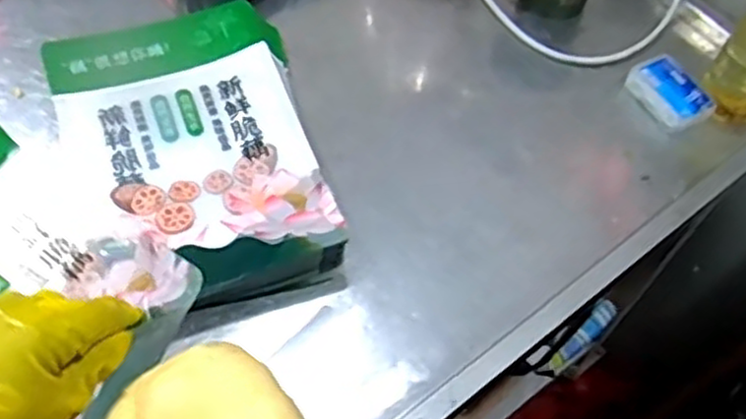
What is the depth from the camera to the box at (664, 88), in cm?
74.8
